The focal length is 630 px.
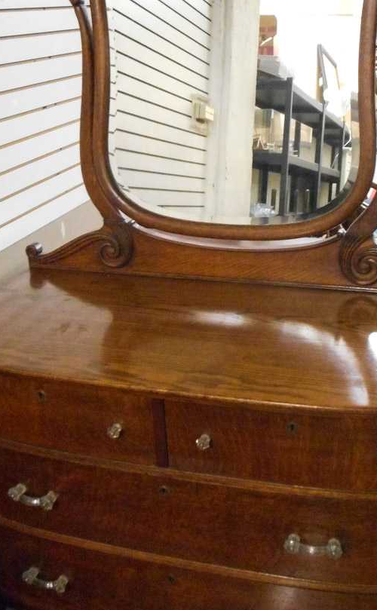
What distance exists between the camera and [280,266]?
4.55ft

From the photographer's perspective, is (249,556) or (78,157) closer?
(249,556)

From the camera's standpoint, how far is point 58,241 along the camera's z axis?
6.55 ft

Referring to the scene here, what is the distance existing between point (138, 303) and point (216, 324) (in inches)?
8.0

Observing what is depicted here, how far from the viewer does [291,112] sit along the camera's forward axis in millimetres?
1383

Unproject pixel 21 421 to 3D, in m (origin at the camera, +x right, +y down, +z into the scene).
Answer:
(-0.32, 0.22, 1.21)

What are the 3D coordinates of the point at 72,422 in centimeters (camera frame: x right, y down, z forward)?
(-22, 22, 117)

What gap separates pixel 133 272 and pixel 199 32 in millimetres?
605

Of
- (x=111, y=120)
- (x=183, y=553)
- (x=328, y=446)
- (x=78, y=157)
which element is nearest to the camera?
(x=328, y=446)

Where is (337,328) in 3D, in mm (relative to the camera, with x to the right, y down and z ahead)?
(288, 45, 1208)

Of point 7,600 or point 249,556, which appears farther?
point 7,600

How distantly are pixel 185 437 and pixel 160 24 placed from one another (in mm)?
990

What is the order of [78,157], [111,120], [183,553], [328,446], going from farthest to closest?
[78,157] > [111,120] > [183,553] > [328,446]

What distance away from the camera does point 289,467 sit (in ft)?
3.54

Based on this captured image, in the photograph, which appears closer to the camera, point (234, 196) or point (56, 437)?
point (56, 437)

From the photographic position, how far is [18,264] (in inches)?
72.4

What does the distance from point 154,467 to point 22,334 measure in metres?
0.37

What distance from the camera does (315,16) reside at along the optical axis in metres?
1.33

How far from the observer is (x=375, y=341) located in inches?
45.3

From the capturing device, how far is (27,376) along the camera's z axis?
1127 mm

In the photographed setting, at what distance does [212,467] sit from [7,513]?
510 mm

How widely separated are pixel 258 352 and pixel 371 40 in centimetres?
66

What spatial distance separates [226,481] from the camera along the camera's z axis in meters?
1.12
